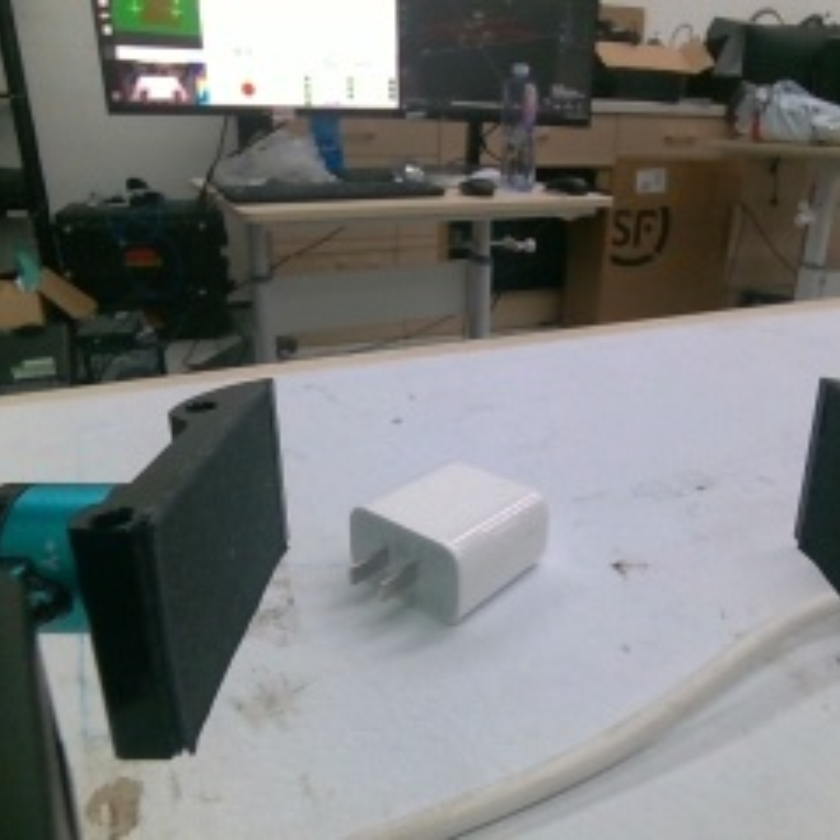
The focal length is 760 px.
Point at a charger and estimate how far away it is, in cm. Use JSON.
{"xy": [449, 537], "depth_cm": 22.8}
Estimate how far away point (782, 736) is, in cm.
19.6
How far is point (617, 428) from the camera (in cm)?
38.0
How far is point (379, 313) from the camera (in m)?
2.015
